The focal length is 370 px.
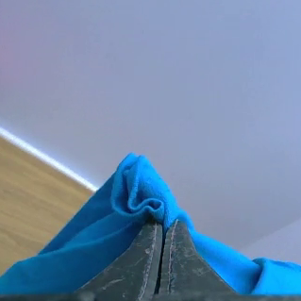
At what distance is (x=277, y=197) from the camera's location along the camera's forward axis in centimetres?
104.9

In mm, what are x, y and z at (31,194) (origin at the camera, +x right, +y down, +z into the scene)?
(-258, 98, 823)

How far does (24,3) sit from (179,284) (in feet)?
2.374

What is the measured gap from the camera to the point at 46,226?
2.623 ft

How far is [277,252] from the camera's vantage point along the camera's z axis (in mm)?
1111

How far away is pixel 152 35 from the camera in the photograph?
0.738m

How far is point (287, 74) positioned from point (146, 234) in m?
0.757

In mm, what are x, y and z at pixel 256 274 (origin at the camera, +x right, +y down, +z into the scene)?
(57, 68, 191)

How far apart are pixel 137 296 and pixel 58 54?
74.6 centimetres

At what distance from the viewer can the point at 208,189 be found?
3.363ft

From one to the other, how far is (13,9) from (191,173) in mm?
543

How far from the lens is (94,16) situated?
2.351 feet

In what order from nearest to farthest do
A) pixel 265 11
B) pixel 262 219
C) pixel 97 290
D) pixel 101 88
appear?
1. pixel 97 290
2. pixel 265 11
3. pixel 101 88
4. pixel 262 219

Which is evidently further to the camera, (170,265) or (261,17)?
(261,17)

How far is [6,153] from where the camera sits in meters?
0.845

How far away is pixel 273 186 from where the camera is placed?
1.016 metres

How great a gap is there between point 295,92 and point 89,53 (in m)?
0.454

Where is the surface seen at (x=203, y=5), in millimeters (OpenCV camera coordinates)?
(99, -266, 701)

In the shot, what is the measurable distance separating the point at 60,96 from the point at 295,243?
794 mm

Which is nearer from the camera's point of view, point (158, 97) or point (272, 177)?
point (158, 97)

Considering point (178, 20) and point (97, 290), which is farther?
point (178, 20)

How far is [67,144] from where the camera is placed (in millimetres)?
916

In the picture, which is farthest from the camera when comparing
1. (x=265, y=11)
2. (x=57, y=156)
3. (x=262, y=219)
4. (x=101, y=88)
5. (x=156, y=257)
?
(x=262, y=219)
